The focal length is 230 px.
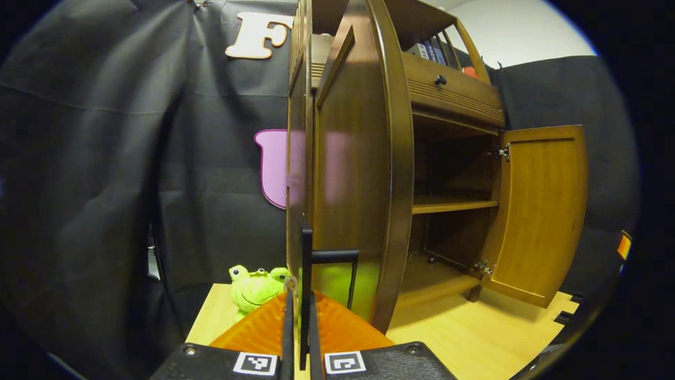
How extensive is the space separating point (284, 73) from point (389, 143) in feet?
2.45

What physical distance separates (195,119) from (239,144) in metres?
0.18

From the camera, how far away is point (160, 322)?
1.333 feet

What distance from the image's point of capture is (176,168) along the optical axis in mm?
540

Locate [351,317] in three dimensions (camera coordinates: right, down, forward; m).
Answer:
(0.010, 0.075, 0.102)

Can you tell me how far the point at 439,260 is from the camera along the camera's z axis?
0.75m

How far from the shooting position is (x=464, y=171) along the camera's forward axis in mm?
660

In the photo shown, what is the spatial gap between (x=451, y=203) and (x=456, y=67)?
1.815 ft

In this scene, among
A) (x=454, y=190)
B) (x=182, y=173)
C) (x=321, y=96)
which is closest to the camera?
(x=321, y=96)

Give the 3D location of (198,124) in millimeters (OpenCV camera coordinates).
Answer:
(-431, -240, 597)

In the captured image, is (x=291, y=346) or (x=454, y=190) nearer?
(x=291, y=346)

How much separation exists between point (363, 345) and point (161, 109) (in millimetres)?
634

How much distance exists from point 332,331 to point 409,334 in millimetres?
529

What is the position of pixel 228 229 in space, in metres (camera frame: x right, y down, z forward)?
(-0.357, 0.151, 0.681)

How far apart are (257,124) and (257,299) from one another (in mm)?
590

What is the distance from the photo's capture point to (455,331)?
42.6cm

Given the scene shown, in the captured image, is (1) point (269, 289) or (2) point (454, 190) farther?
(2) point (454, 190)

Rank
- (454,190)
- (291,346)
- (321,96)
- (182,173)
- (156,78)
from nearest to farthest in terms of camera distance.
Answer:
(291,346)
(321,96)
(156,78)
(182,173)
(454,190)

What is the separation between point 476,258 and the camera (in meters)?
0.58

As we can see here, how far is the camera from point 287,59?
692mm

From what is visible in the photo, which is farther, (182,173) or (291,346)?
(182,173)

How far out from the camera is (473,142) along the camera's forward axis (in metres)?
0.61

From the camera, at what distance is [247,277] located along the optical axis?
42.8 cm
